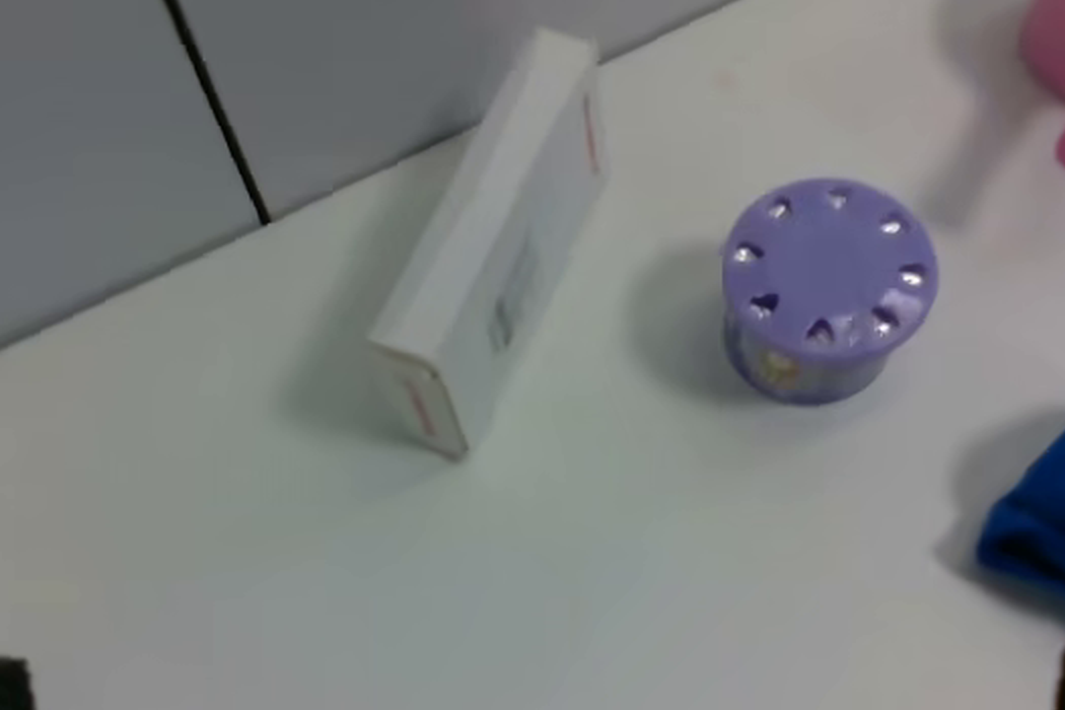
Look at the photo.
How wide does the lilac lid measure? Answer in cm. Edge to edge, the lilac lid spans 7.2 cm.
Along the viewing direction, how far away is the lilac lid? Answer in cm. From the lens, the lilac lid is about 44.0 cm away.
